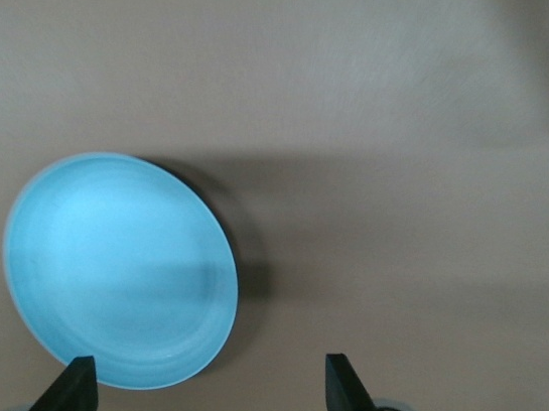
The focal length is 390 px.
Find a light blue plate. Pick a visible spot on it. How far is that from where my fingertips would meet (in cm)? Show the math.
Where the fingertips would meet: pixel (212, 360), depth ≈ 16.4 cm
Light blue plate: pixel (118, 257), depth ≈ 33.1 cm
Ahead = object depth - fingertip depth = 33.1 - 16.4 = 16.7 cm
Right of the fingertips ≈ -9.1 cm
Down from the fingertips ≈ -2.6 cm
Total distance = sqrt(ahead^2 + right^2 + down^2) = sqrt(16.7^2 + (-9.1)^2 + (-2.6)^2) = 19.2 cm
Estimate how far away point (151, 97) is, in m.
0.29
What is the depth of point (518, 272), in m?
0.27
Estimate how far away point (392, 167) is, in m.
0.27
